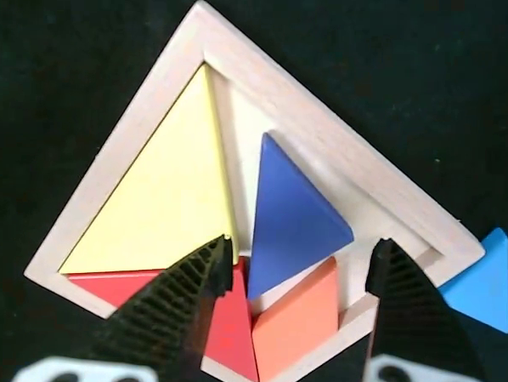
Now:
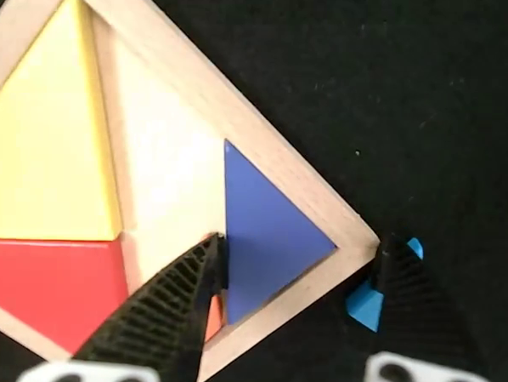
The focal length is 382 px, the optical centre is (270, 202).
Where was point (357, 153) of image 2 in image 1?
[437, 160]
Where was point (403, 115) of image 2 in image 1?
[482, 120]
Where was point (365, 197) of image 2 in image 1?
[448, 198]
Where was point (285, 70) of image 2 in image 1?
[364, 98]
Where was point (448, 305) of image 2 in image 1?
on the gripper
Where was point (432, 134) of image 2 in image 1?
out of view
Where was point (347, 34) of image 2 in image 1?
[422, 56]
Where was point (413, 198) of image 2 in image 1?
[495, 193]
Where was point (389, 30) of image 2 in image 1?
[464, 46]
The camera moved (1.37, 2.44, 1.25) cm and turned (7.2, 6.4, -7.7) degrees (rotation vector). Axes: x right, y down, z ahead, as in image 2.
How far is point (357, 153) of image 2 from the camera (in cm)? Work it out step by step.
Match in image 1: (437, 160)
Lens distortion: small
With the camera's turn undone = (437, 160) rotated by (-7.2, -6.4, 7.7) degrees = (389, 228)
Disparity in y = 228 - 153 = 75 px
Pixels from centre = 228 - 202 = 26 px
Depth = (focal length * move down - pixels from centre * move ahead) / disparity = (382 * 2.44 - 26 * 1.25) / 75 = (932.08 - 32.5) / 75 = 899.58 / 75 = 12.0 cm
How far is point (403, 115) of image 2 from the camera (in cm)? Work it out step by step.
Match in image 1: (482, 120)
Lens distortion: small
With the camera's turn undone = (482, 120) rotated by (-7.2, -6.4, 7.7) degrees = (432, 196)
Disparity in y = 196 - 115 = 81 px
Pixels from centre = 196 - 202 = -6 px
Depth = (focal length * move down - pixels from centre * move ahead) / disparity = (382 * 2.44 - (-6) * 1.25) / 81 = (932.08 - (-7.5)) / 81 = 939.58 / 81 = 11.6 cm
